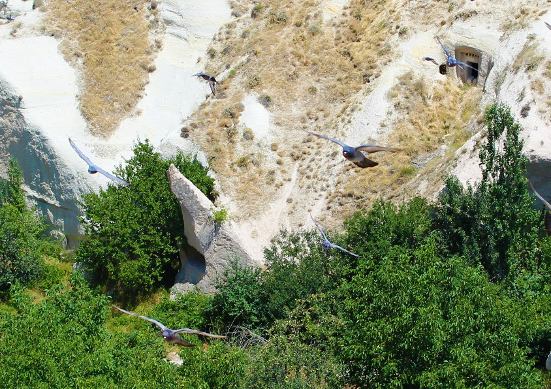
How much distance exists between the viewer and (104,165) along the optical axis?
3313cm

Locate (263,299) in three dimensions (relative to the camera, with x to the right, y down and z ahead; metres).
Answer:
(-0.29, 2.71, 27.68)

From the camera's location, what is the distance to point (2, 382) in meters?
20.7

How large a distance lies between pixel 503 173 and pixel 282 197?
736cm

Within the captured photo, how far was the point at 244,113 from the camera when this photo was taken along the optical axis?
104 feet

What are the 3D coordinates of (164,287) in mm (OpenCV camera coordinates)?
(-3240, 2737, 31970)

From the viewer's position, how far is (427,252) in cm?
2288

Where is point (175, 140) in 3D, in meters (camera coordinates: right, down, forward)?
(-2.97, -1.62, 32.04)

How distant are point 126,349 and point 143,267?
823 cm

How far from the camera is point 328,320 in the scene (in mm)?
24998

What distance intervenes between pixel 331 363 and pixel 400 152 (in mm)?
7817

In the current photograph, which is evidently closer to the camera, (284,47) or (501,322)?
(501,322)

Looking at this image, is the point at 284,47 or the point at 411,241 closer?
the point at 411,241

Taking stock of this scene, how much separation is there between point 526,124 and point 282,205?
744cm

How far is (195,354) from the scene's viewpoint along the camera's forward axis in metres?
21.5

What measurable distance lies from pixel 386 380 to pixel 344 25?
14.5m

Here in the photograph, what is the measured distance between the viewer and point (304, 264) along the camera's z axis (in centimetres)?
2748

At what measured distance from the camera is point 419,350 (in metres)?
21.3

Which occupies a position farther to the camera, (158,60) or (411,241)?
(158,60)

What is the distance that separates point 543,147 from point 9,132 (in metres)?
17.5

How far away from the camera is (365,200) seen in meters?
29.0

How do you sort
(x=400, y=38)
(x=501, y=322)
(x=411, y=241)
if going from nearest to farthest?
(x=501, y=322)
(x=411, y=241)
(x=400, y=38)

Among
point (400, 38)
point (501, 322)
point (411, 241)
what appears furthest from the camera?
point (400, 38)
